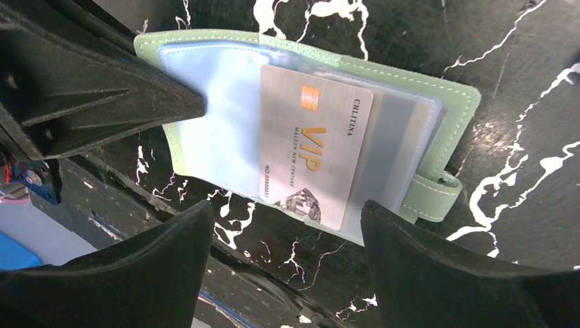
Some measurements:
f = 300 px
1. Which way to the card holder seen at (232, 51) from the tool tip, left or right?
Left
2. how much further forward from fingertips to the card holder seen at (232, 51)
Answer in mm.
55 mm
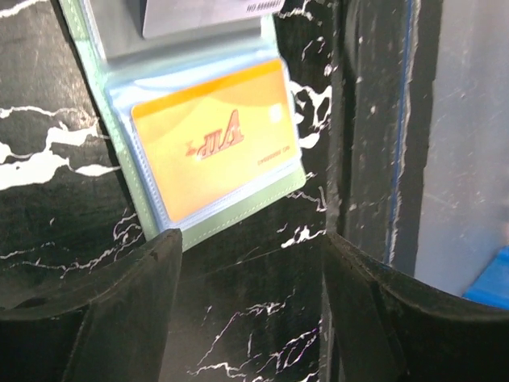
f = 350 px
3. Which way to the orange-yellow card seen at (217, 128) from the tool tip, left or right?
Left
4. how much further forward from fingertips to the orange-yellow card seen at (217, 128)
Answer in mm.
52 mm
